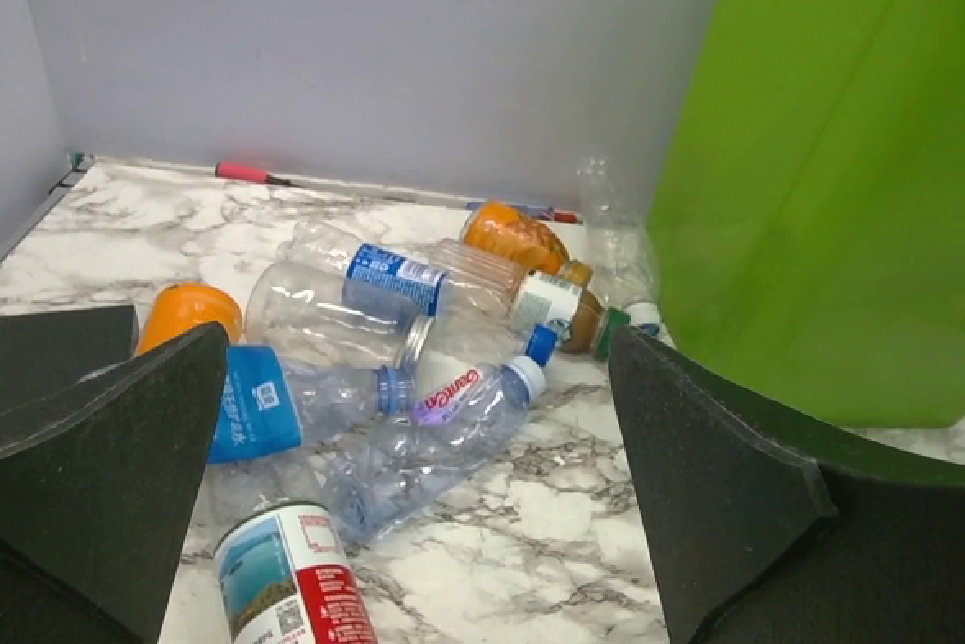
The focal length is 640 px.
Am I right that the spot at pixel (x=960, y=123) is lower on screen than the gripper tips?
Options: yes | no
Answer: no
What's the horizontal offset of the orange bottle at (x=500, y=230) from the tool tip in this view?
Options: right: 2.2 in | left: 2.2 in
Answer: right: 2.2 in
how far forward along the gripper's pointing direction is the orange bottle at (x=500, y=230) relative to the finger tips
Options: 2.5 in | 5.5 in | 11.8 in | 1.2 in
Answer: 11.8 in
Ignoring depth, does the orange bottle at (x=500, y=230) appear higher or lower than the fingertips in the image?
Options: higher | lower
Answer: higher
